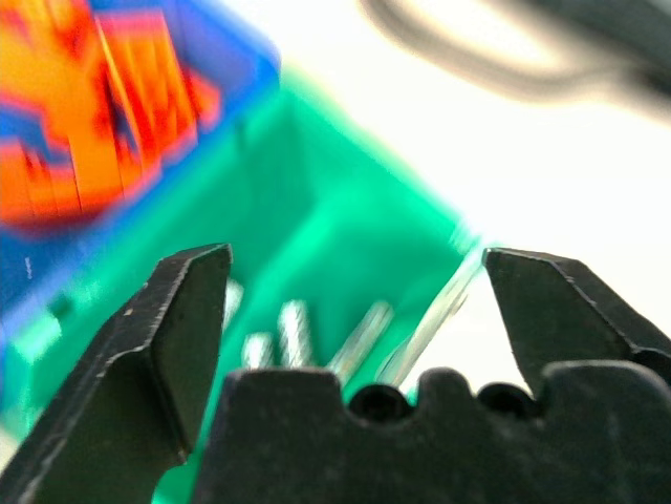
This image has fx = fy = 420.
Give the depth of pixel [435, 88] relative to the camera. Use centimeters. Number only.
25.6

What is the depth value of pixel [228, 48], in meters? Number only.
0.181

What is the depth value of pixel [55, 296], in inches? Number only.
5.6

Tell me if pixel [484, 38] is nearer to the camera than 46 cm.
Yes

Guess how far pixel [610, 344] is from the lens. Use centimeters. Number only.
6.3

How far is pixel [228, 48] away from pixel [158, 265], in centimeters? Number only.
14.1

